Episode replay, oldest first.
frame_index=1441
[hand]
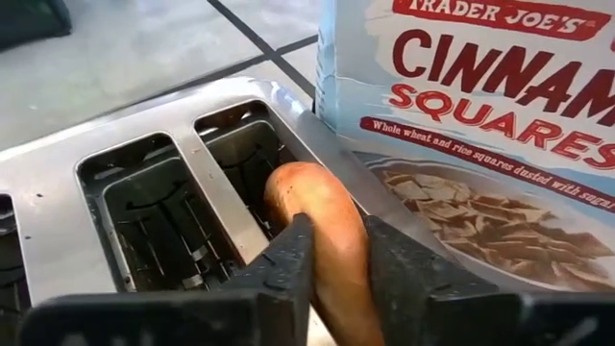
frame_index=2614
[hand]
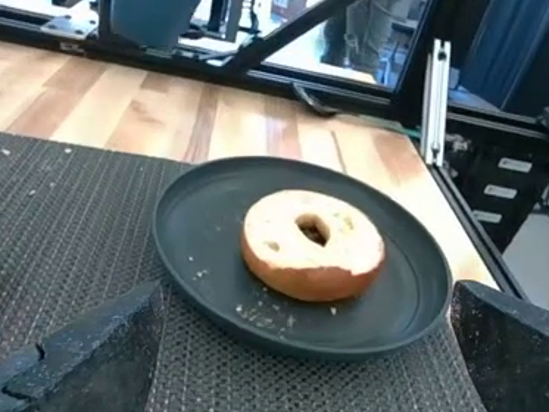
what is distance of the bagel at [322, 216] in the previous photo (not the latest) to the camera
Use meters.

Somewhere near 0.10m.

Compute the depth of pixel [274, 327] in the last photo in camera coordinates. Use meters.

It's roughly 0.27m from the lens.

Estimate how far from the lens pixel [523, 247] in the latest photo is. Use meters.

It's 2.20m away.

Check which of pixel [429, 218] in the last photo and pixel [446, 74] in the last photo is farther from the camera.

Probably pixel [446, 74] in the last photo.

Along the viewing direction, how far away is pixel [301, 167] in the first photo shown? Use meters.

Pixel [301, 167] in the first photo shown sits about 0.13m away.

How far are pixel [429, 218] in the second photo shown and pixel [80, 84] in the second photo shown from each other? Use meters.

Roughly 0.37m in a straight line.

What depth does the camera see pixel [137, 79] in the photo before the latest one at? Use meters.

Estimated at 1.78m.

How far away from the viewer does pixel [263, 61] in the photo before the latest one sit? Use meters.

Pixel [263, 61] in the photo before the latest one sits about 1.92m away.

